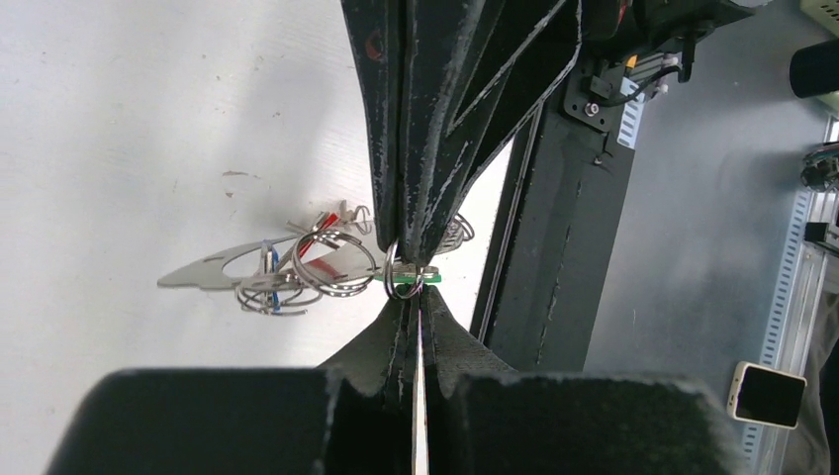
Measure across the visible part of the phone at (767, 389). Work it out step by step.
Physical size: about 7.7 cm
Edge pixels: (760, 423), (772, 369)
Size in pixels = sqrt((772 - 760)^2 + (423 - 369)^2) = 55 px
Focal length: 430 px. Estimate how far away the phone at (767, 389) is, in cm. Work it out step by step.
Depth = focal length * physical size / size in pixels = 430 * 7.7 / 55 = 60.2 cm
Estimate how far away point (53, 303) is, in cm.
28.5
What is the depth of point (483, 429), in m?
0.031
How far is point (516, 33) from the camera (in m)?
0.106
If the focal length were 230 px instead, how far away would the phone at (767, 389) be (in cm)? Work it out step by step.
Depth = focal length * physical size / size in pixels = 230 * 7.7 / 55 = 32.2 cm
